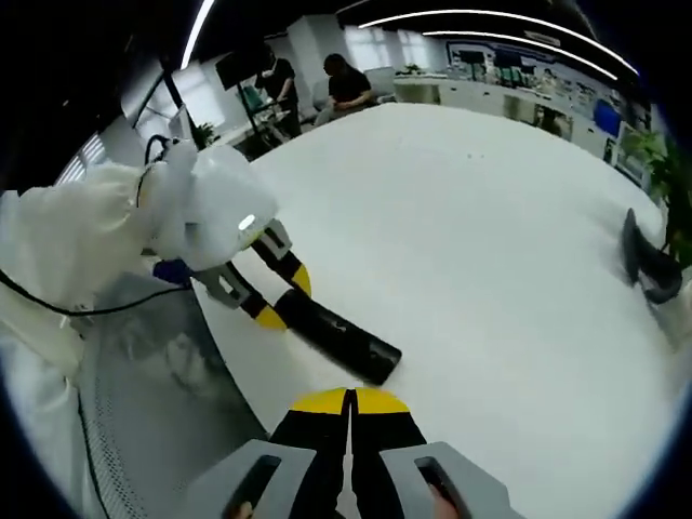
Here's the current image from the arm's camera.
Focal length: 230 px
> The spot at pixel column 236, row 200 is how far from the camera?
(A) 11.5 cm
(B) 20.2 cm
A
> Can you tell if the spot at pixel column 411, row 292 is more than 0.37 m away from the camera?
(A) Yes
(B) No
B
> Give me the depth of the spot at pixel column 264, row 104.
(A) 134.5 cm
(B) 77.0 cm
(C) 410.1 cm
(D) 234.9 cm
A
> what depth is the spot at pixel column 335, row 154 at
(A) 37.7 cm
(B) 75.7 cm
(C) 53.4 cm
C
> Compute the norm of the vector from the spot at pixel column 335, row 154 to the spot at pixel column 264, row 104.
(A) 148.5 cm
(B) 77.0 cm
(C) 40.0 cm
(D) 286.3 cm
A
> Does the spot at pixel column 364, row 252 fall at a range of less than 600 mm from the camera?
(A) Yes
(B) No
A
